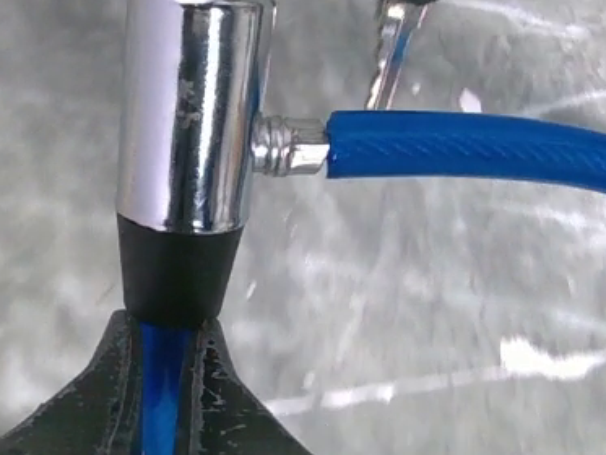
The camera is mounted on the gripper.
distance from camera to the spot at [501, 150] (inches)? 5.2 inches
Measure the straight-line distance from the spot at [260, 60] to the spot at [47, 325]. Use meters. 0.144 meters
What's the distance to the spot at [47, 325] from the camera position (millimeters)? 220 millimeters
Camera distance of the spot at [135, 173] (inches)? 4.6 inches
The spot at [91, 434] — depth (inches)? 3.2 inches
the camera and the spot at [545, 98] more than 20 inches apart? no
